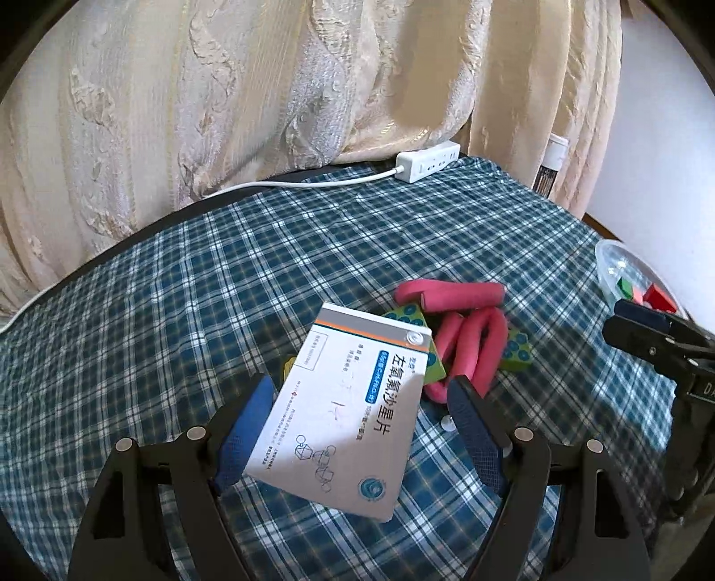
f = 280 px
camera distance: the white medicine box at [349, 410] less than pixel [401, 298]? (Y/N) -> Y.
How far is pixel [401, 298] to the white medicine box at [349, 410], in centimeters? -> Close to 11 centimeters.
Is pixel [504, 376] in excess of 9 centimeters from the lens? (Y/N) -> Y.
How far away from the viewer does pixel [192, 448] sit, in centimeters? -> Estimated at 6 centimeters.
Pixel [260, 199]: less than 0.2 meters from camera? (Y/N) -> N.
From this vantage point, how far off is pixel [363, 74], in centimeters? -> Close to 29 centimeters.
